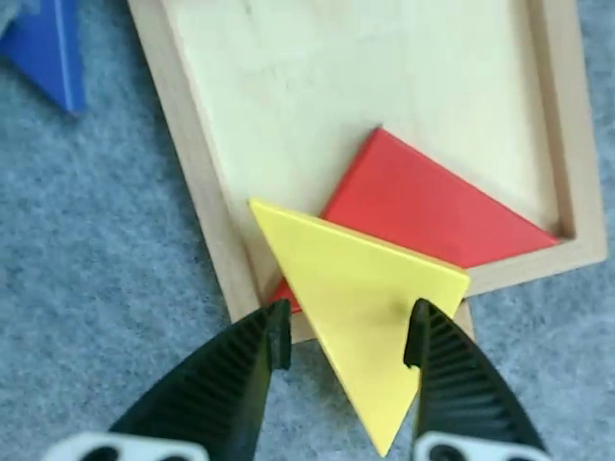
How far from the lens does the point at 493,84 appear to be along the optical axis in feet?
0.428

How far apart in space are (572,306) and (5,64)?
193mm

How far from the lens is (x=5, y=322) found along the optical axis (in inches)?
5.45

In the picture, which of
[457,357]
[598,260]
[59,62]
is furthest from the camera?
[598,260]

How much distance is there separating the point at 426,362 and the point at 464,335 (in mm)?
14

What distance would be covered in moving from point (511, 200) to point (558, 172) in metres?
0.016

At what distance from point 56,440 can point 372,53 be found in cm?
16.3

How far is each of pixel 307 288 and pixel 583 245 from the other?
8.9 centimetres

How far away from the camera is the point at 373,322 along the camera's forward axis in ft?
0.404

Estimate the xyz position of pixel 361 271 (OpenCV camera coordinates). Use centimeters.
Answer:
(1.2, 1.1, 12.0)

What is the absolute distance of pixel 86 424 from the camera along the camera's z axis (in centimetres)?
14.7

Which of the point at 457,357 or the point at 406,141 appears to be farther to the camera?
the point at 406,141

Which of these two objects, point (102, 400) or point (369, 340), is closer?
point (369, 340)

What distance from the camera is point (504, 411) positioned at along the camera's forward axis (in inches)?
3.22

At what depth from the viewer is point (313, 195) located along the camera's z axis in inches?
5.28

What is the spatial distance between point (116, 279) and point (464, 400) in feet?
0.355

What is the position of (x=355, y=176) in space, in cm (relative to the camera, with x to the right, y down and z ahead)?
(1.1, -1.6, 12.6)

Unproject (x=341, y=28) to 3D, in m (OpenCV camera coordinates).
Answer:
(0.007, -0.058, 0.125)

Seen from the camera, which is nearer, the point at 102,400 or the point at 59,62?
the point at 59,62

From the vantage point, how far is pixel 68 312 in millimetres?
139

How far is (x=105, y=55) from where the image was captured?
0.125 metres

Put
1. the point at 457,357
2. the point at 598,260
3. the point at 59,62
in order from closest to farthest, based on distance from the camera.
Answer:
the point at 457,357
the point at 59,62
the point at 598,260

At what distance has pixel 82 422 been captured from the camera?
0.482 feet
